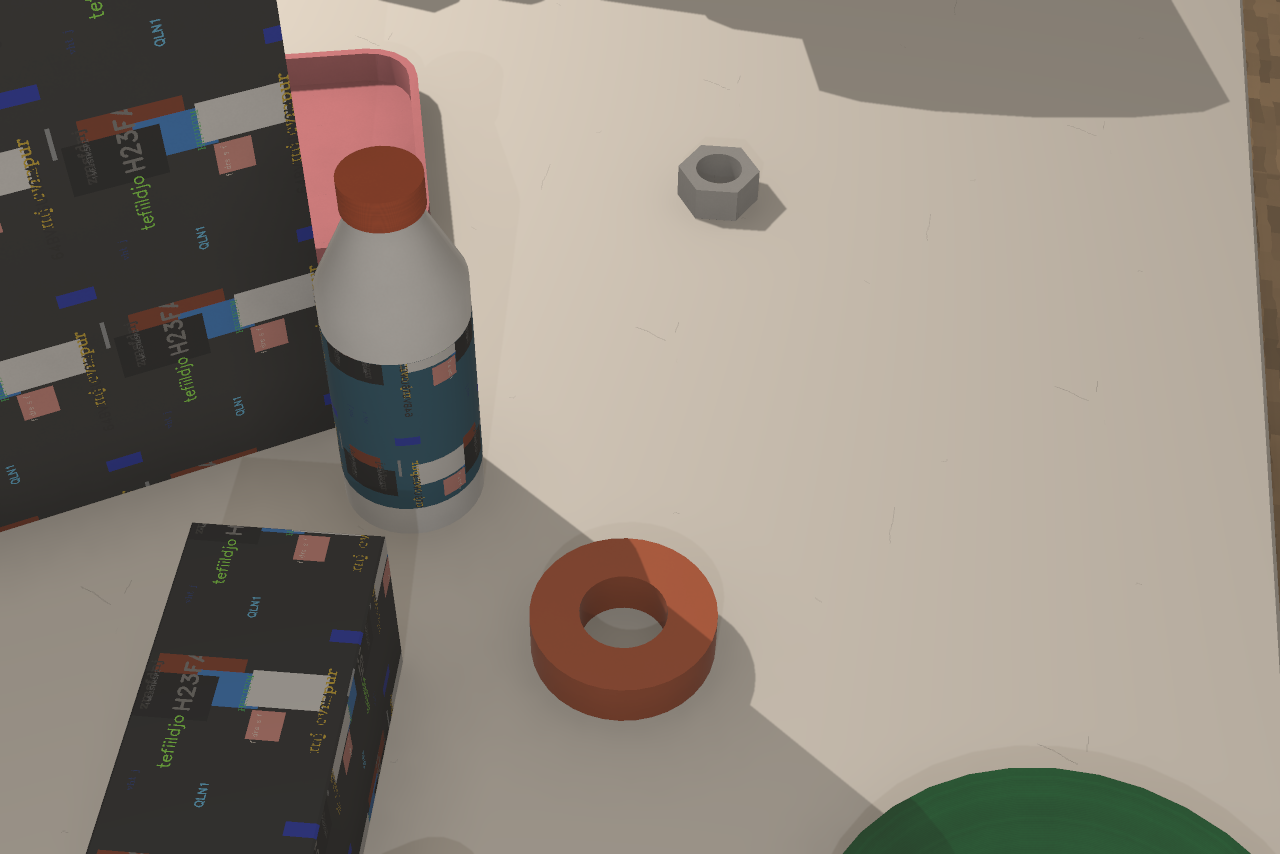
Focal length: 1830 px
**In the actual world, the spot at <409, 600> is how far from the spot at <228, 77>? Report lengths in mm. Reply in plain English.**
Best guess: 203 mm.

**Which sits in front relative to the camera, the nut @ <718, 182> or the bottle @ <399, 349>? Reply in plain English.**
Going with the bottle.

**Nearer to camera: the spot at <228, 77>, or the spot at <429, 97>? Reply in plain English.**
That's the spot at <228, 77>.

